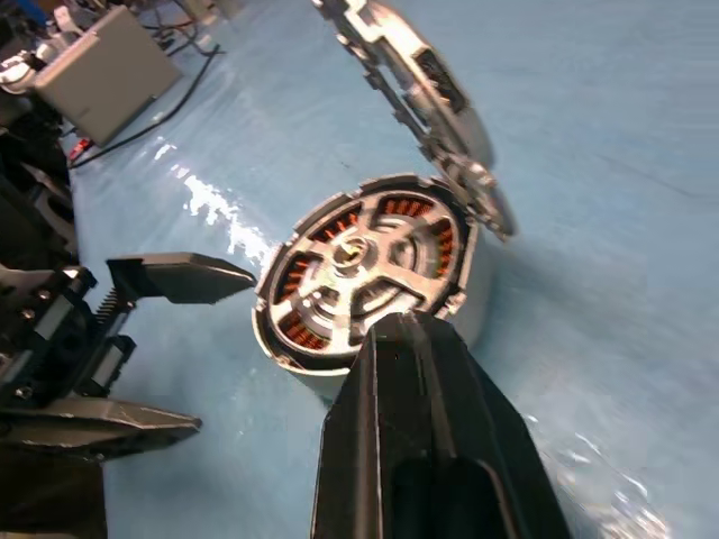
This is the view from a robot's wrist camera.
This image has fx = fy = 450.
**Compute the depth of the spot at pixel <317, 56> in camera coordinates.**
16.7 in

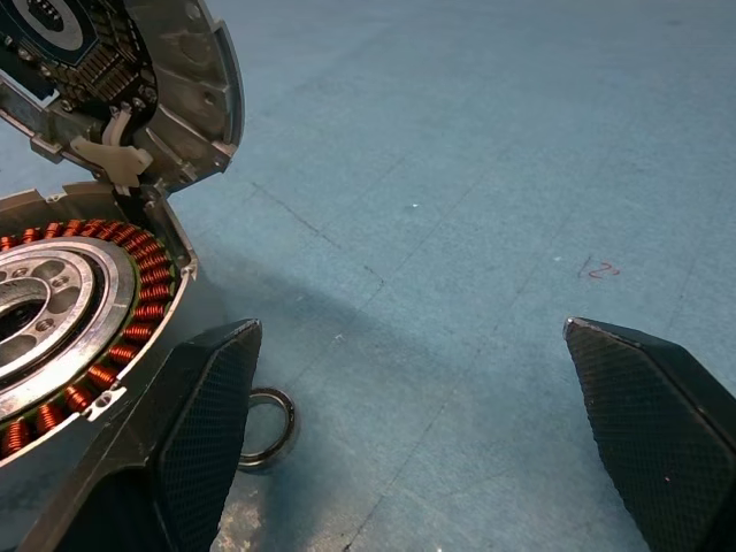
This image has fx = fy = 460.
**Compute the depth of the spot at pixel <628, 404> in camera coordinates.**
3.1 in

